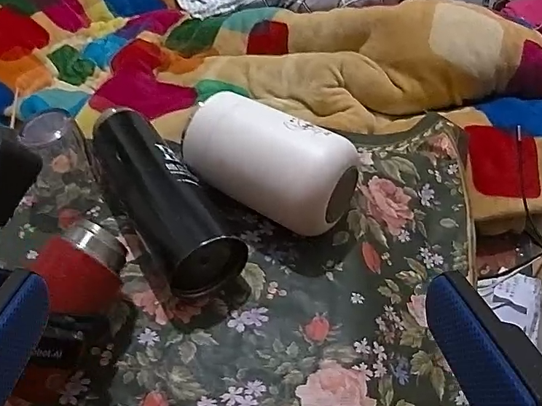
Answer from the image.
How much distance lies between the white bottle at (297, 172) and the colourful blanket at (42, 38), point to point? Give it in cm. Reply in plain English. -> About 74.1 centimeters.
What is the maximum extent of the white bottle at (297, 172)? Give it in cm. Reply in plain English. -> It comes to about 14.6 centimeters.
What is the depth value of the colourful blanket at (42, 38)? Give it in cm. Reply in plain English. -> Somewhere near 86.1 centimeters.
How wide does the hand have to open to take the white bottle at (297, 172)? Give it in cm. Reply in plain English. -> That'd be about 7.9 centimeters.
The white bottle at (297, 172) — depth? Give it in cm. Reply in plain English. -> About 32.3 centimeters from the camera.
